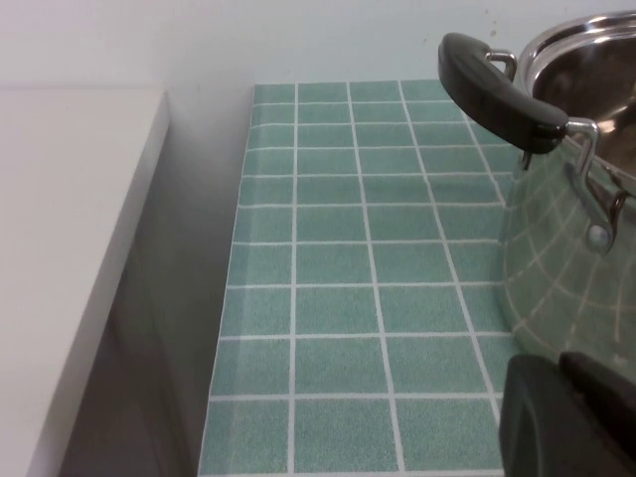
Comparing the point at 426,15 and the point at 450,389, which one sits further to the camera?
the point at 426,15

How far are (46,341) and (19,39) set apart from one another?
34.8cm

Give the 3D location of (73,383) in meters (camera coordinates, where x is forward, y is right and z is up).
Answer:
(0.310, -0.123, -0.070)

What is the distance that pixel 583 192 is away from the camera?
22.9 cm

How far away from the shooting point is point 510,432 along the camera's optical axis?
0.11 meters

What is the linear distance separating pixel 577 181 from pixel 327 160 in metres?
0.25

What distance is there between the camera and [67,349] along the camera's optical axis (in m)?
0.31

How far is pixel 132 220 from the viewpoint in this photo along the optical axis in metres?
0.43

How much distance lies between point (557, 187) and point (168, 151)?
17.51 inches

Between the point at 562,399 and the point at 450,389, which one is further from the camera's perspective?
the point at 450,389

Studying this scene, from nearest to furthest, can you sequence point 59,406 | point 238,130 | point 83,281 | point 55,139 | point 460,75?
point 460,75 < point 59,406 < point 83,281 < point 55,139 < point 238,130

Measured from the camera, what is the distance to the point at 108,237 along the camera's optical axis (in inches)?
15.17

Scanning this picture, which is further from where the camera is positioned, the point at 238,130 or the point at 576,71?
the point at 238,130

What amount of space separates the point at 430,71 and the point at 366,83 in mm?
62

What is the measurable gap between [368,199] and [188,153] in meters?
0.26

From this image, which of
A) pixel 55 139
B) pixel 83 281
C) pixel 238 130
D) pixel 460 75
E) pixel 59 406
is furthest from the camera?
pixel 238 130

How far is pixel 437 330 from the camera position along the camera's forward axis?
1.064ft

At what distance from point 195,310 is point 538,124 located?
0.61 m

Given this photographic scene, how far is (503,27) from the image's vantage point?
54.0cm

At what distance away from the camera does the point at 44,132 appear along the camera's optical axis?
0.49 m

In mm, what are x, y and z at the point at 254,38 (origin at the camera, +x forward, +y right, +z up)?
(541, -53, 187)

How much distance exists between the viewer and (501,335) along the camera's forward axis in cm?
32.1

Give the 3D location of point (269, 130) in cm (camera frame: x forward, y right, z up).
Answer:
(49.3, -3.7, 9.5)
